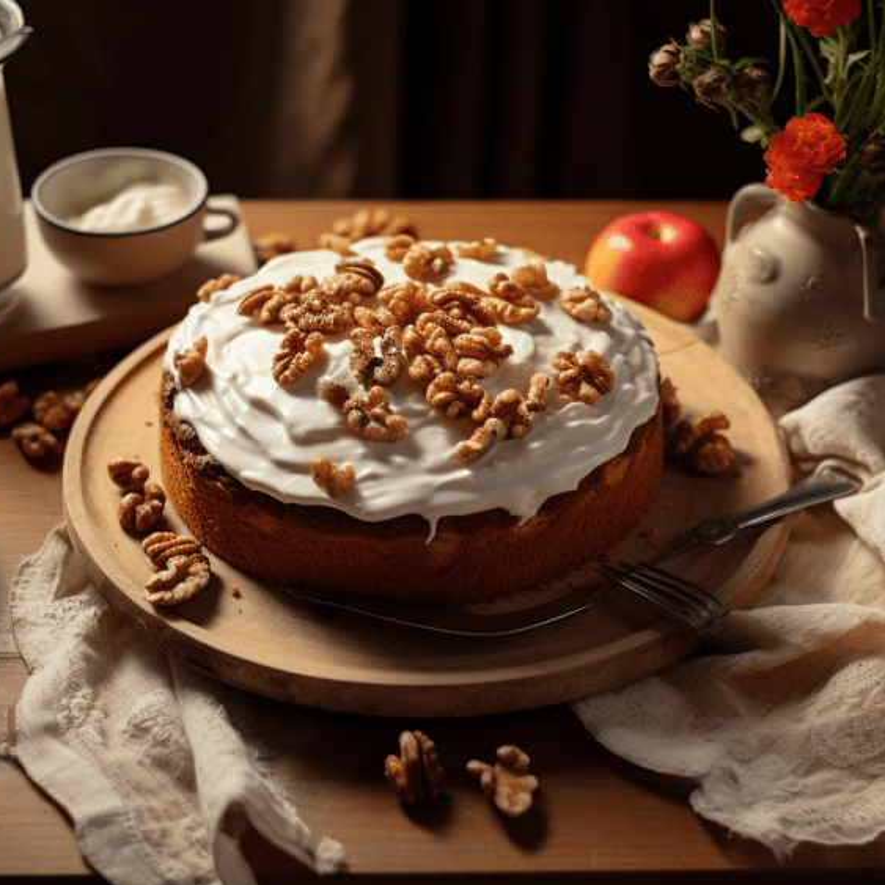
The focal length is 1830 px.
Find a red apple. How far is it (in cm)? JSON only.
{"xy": [657, 263], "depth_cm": 102.1}
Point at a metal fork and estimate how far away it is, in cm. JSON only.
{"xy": [672, 596], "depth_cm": 80.5}
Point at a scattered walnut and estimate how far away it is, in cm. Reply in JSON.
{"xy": [367, 412], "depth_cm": 80.2}
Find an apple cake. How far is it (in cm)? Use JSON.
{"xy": [409, 420], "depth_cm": 80.8}
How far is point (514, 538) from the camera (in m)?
0.800
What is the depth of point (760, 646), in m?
0.810
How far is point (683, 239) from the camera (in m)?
1.033
